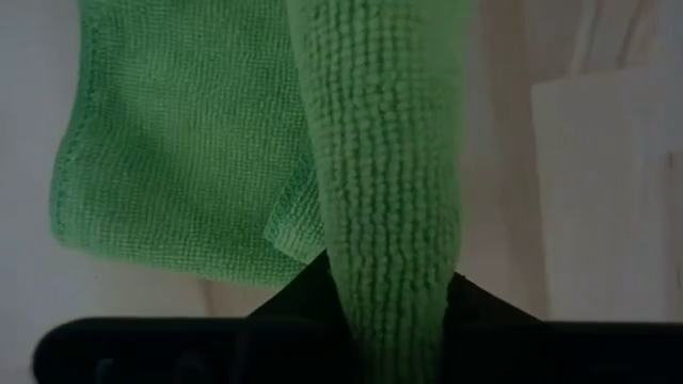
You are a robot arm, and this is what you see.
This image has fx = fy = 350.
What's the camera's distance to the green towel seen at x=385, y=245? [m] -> Depth: 0.066 metres.
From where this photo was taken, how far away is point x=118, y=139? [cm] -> About 12.3 centimetres from the camera.
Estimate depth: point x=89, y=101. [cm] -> The camera is 12.2 centimetres from point x=89, y=101.
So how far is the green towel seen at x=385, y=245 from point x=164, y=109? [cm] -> My estimate is 10.1 centimetres.
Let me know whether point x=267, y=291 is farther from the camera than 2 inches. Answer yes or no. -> yes
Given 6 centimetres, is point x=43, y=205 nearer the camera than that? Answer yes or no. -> no
